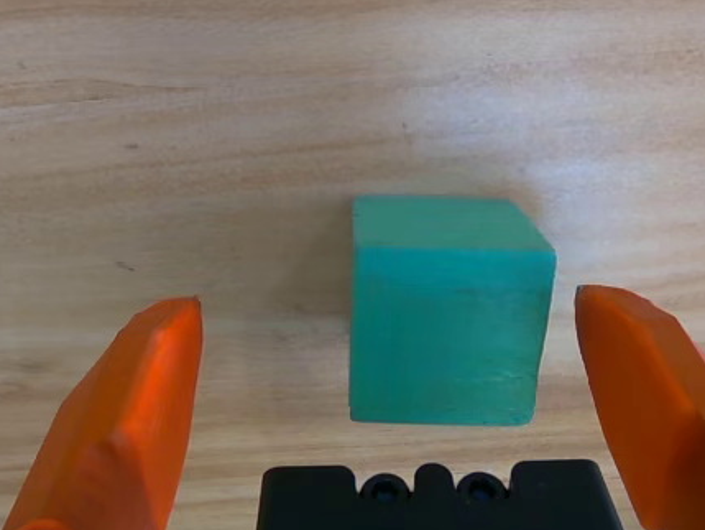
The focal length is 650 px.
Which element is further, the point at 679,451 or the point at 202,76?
the point at 202,76

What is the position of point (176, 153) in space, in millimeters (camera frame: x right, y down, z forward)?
(-43, -27, 159)

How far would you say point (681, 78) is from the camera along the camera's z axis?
154 millimetres

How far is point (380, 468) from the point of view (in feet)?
0.634

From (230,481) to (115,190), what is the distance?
9.3 centimetres

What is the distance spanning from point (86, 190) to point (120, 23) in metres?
0.041

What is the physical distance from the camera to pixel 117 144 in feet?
0.520

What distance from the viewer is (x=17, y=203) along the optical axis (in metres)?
0.163

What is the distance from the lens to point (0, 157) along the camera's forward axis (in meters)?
0.159

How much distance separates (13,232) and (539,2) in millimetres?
141

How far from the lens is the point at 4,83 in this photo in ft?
0.502

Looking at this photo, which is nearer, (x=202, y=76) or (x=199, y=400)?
(x=202, y=76)

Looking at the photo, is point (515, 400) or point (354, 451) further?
point (354, 451)

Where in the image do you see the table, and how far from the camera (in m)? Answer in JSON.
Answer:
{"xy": [237, 45], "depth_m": 0.151}

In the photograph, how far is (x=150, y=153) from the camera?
159 millimetres

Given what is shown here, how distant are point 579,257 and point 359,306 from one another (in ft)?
0.235

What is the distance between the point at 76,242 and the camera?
0.167m

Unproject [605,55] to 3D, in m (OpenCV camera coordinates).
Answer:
(0.059, -0.049, 0.152)
